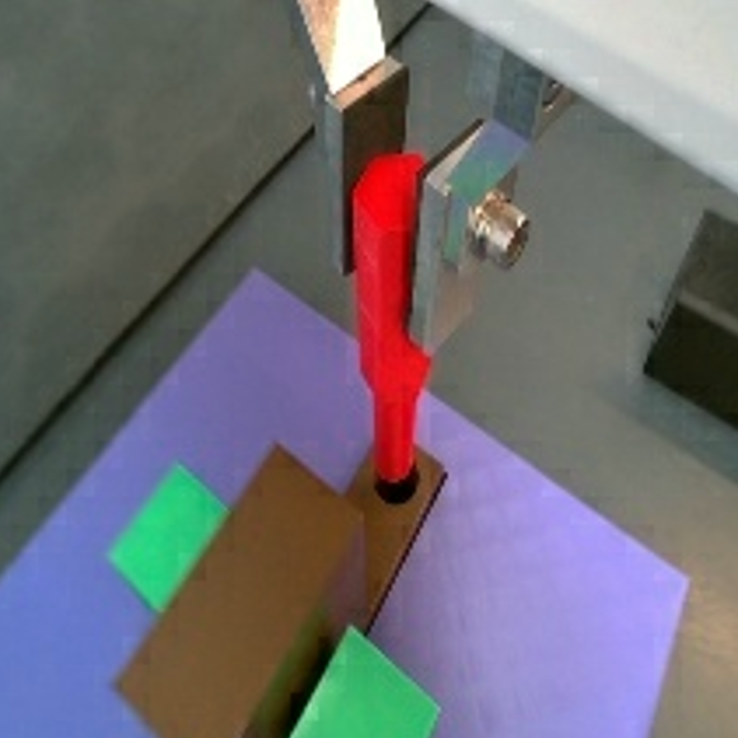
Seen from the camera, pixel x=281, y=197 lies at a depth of 40.2 cm.
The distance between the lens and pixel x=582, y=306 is 35.4 cm.
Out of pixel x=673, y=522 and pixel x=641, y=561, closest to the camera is pixel x=641, y=561.
